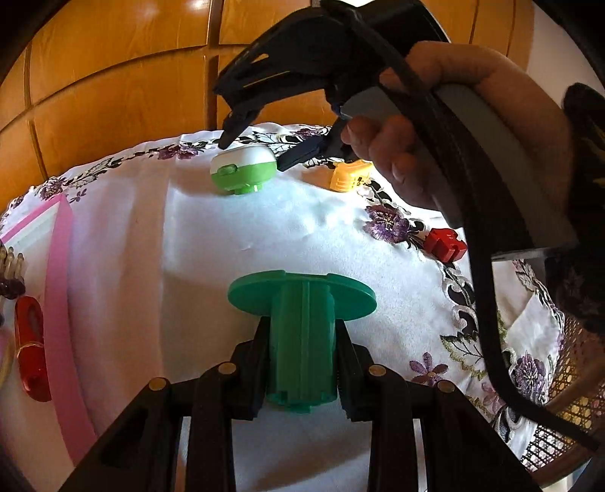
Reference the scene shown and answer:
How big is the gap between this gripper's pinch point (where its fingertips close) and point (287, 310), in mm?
43

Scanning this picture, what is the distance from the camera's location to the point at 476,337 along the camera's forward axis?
130 mm

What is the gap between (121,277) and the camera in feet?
0.408

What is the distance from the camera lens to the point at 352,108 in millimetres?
95

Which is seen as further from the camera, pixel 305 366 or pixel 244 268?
pixel 244 268

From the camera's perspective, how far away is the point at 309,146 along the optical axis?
0.183 metres

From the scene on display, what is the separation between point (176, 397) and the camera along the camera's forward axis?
62mm

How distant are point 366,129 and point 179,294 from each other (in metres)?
0.134

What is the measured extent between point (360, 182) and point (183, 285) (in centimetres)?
20.8

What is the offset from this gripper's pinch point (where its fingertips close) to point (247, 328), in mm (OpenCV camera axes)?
(-29, 0, -9)

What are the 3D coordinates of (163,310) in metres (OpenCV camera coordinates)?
(-0.079, 0.027, 0.116)

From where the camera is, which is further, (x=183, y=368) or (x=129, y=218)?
(x=129, y=218)

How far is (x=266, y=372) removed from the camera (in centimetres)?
8.0

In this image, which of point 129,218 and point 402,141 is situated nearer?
point 402,141

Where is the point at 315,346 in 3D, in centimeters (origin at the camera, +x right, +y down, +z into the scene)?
(0.5, 3.1, 8.3)

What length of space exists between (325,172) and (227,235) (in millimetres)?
155

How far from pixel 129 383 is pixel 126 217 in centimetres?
14.7

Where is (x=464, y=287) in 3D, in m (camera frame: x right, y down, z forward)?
(0.142, 0.019, 0.164)

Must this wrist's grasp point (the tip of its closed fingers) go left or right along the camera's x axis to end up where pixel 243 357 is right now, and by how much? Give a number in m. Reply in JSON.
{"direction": "left", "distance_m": 0.022}

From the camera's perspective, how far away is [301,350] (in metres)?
0.082

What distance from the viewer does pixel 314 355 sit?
0.265 ft

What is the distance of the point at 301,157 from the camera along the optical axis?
189 millimetres

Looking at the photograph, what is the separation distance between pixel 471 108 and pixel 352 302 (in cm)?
10.0

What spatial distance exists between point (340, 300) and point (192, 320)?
8.1 centimetres

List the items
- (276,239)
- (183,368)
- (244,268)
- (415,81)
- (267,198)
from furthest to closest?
(267,198)
(276,239)
(244,268)
(183,368)
(415,81)

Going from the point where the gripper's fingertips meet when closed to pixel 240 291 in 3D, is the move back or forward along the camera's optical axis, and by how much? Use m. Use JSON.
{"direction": "back", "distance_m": 0.028}

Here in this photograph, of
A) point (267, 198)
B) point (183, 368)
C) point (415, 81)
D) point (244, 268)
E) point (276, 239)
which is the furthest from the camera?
point (267, 198)
